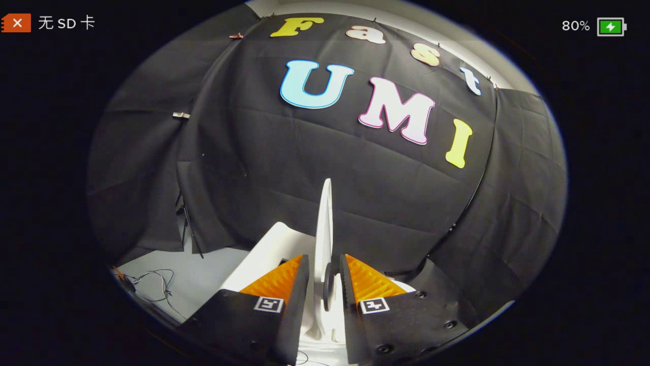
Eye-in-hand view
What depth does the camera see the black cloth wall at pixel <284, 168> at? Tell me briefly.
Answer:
Close to 79.7 cm.
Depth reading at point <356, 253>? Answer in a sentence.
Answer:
Point <356, 253> sits about 98.2 cm away.
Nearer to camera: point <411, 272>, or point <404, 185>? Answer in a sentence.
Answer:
That's point <404, 185>.
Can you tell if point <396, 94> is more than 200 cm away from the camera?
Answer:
no
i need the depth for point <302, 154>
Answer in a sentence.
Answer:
The camera is 77.5 cm from point <302, 154>.
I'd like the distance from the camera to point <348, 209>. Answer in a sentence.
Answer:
It's roughly 86.6 cm from the lens.
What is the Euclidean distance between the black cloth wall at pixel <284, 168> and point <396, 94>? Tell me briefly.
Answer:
Straight line: 73.8 cm.
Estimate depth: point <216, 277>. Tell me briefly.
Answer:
Roughly 77.6 cm.
